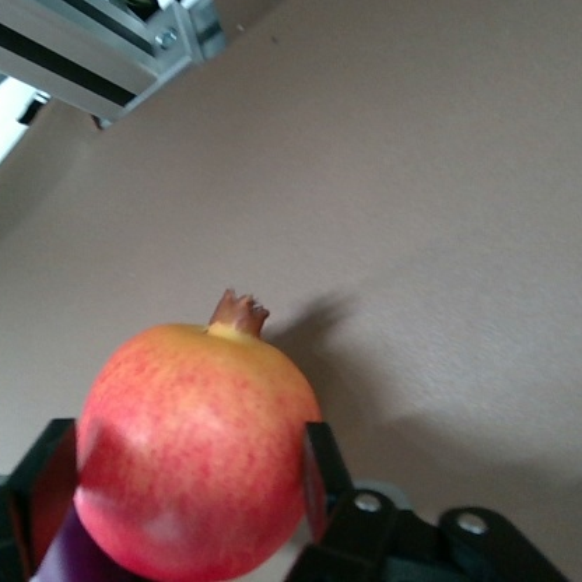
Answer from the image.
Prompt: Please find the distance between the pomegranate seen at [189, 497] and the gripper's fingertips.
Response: 1.6 in.

